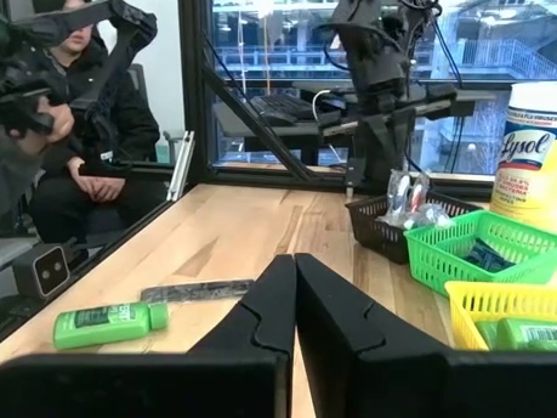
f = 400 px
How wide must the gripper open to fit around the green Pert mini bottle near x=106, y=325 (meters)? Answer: ~0.032 meters.
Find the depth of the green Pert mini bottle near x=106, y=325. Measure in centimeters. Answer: ~35.9 centimeters.
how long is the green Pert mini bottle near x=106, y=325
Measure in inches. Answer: ~4.0 inches.
